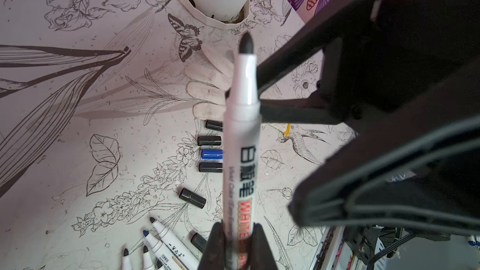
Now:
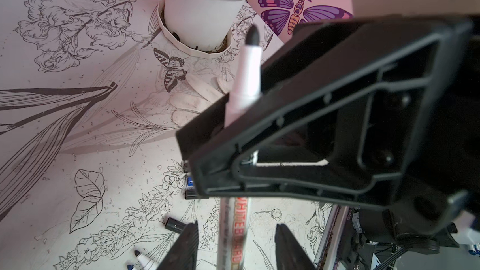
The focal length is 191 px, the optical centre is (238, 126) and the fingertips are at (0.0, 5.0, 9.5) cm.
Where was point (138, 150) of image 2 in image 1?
[152, 119]
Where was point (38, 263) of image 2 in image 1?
[57, 222]
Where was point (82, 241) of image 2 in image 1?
[98, 205]
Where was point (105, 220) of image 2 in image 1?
[120, 186]
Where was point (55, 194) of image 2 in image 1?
[70, 157]
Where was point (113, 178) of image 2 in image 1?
[128, 145]
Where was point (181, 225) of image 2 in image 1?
[195, 197]
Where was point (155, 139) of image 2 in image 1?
[170, 109]
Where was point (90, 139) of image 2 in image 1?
[104, 104]
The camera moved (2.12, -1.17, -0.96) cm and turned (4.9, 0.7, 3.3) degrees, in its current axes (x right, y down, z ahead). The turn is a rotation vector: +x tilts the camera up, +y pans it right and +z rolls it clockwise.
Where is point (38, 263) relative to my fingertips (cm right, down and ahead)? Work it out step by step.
In image 1: (57, 222)
Lens distortion: small
Corrected for the turn = (57, 222) rotated by (-4.9, -0.7, -3.3) degrees = (50, 256)
Parallax in x = 50 - 38 = 12 px
Pixels from centre = 50 - 238 = -188 px
Depth = (focal length · move right - pixels from centre · move ahead) / parallax = (191 · 2.12 - (-188) · (-0.96)) / 12 = (404.92 - 180.48) / 12 = 224.44 / 12 = 18.7 cm
Right of the camera ≈ -19.6 cm
Down from the camera ≈ 12.6 cm
Offset = (right, down, depth) - fingertips = (-19.6, 12.6, 18.7) - (0.0, 5.0, 9.5) = (-19.6, 7.6, 9.2) cm
If I closed now, would that point be between the fingertips? no
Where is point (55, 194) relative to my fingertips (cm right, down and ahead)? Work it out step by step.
In image 1: (70, 157)
Lens distortion: small, but non-square pixels can throw off triangulation
Depth ≈ 21.6 cm
Right of the camera ≈ -20.7 cm
Down from the camera ≈ 7.2 cm
Offset = (right, down, depth) - fingertips = (-20.7, 7.2, 21.6) - (0.0, 5.0, 9.5) = (-20.7, 2.2, 12.1) cm
If I closed now, would that point be between the fingertips? no
